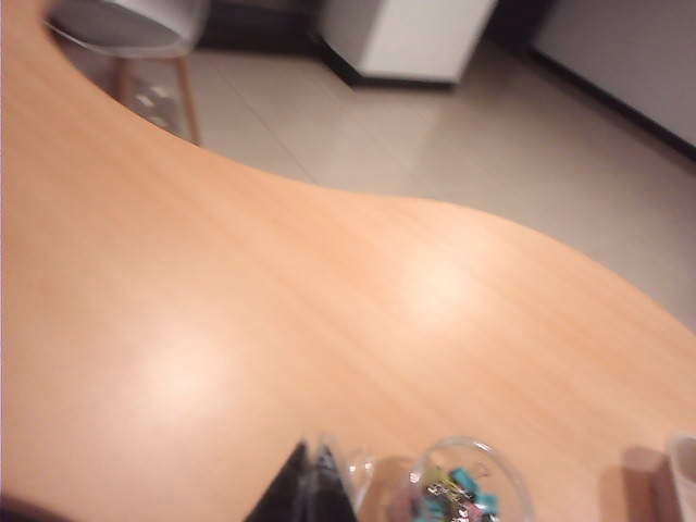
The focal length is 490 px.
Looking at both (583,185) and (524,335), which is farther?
(583,185)

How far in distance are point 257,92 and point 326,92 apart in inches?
17.82

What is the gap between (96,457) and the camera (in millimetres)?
376

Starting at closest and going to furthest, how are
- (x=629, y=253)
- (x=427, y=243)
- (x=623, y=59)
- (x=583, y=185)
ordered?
(x=427, y=243) < (x=629, y=253) < (x=583, y=185) < (x=623, y=59)

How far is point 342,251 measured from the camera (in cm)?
65.1

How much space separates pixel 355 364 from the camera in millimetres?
519

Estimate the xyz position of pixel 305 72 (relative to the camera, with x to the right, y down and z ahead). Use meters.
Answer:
(-0.314, -1.146, 2.984)

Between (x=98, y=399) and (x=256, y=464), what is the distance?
0.461ft

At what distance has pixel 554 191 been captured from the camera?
2.804 metres

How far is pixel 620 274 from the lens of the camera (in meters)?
2.343

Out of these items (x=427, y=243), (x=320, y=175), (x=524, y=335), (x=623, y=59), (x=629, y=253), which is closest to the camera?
(x=524, y=335)

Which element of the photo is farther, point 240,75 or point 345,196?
point 240,75

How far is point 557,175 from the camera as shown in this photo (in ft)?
9.815

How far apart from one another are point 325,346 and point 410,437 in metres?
0.126

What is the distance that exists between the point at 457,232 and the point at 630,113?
14.014 feet

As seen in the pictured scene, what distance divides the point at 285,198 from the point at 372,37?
2512 millimetres

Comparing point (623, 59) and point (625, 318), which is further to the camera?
point (623, 59)

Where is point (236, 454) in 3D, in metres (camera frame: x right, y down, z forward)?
(-0.100, 0.159, 0.411)

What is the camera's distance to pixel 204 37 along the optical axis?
9.050ft

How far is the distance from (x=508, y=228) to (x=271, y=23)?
266.5cm

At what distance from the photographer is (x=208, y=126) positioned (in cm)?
219.7

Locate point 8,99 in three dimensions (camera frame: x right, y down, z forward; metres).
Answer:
(-0.476, -0.222, 0.673)

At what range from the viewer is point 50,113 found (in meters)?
0.678
